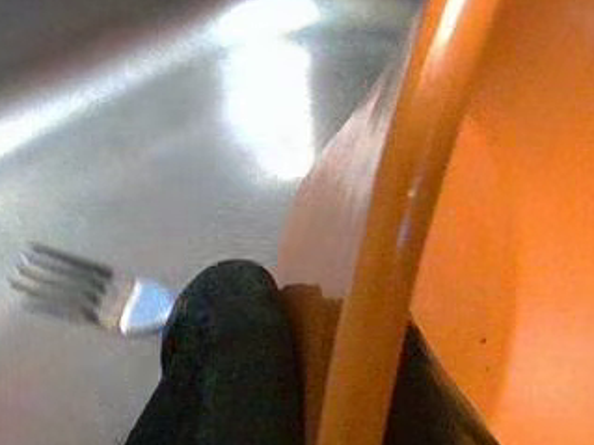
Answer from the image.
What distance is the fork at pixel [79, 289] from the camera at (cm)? approximately 26.8cm
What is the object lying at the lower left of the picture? It is a fork with metal tines.
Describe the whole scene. Black gripper fingers hold the rim of a shiny orange container that fills the right side of the view. A fork lies to the left on a grey, metallic-looking surface. A bright patch of light reflects off that surface near the top.
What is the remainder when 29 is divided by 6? The remainder is 5, because 6 times 4 is 24 and 29 minus 24 is 5.
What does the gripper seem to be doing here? It seems to be gripping an orange dish or container by its rim, either picking it up or putting it down.
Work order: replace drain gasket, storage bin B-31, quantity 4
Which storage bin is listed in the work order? Bin B-31
